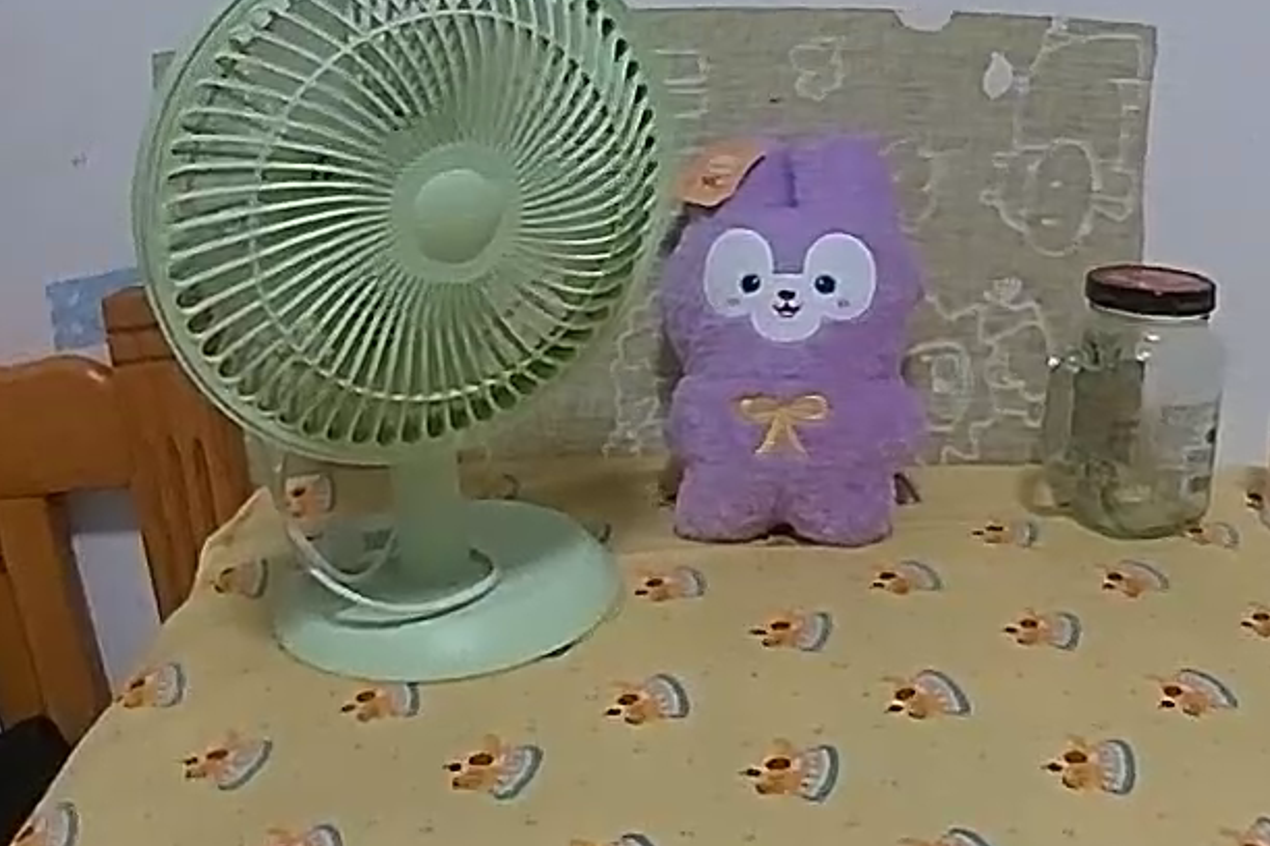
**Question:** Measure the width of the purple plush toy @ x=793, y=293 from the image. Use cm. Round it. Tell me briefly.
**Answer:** Width-wise, the purple plush toy @ x=793, y=293 comes in at 12 centimetres.

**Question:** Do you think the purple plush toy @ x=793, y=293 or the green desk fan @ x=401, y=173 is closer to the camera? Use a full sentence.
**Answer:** Between the green desk fan @ x=401, y=173 and the purple plush toy @ x=793, y=293, the nearer to the camera turns out to be the green desk fan.

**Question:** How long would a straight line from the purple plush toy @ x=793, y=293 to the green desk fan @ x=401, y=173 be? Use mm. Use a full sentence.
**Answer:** The purple plush toy @ x=793, y=293 and the green desk fan @ x=401, y=173 are 272 millimetres apart.

